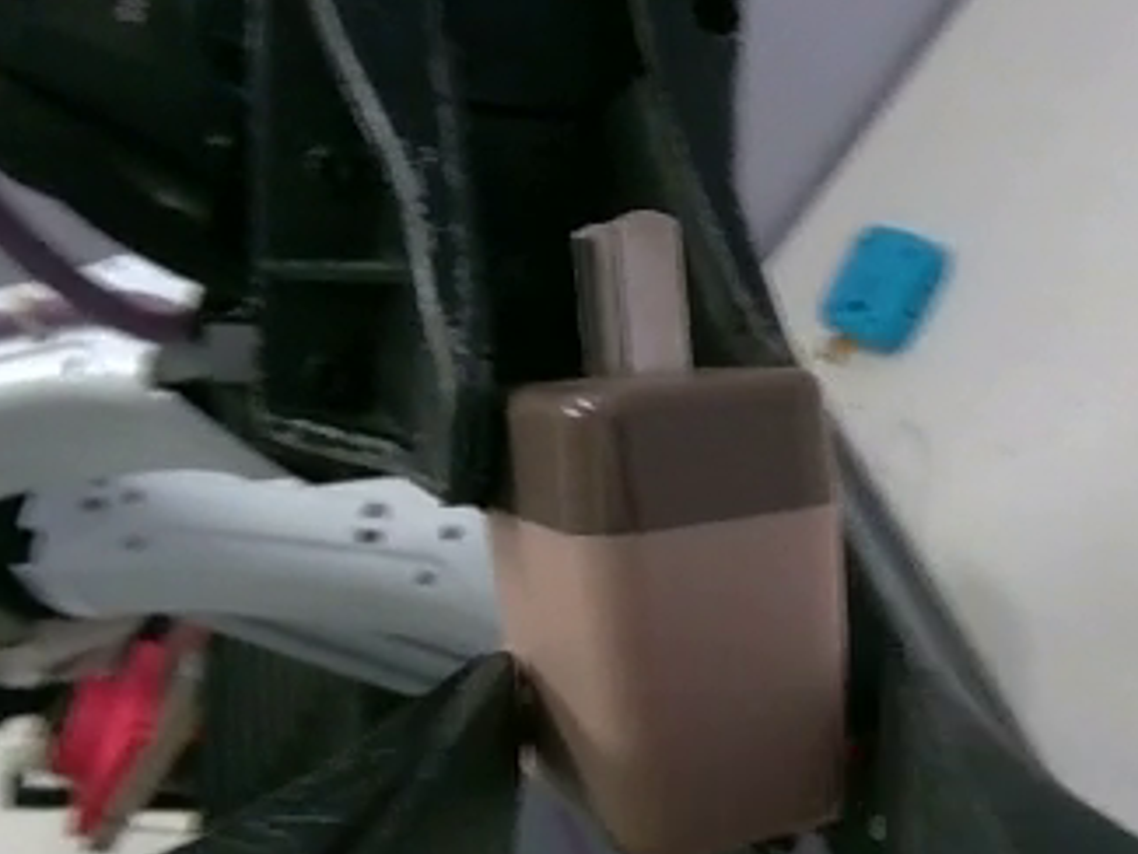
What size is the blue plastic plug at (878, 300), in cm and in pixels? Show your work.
Physical span ≈ 5.8 cm
Endpoints: (857, 343), (912, 233)
Apparent span = √((912 - 857)² + (343 - 233)²) = 123 px
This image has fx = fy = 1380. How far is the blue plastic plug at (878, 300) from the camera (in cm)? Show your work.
Depth = focal length × physical span / apparent span = 1380 × 5.8 / 123 = 65.1 cm
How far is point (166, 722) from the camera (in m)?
1.381
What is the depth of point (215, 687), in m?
1.225
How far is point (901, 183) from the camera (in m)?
0.708
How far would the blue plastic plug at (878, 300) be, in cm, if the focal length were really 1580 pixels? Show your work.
Depth = focal length × physical span / apparent span = 1580 × 5.8 / 123 = 74.5 cm
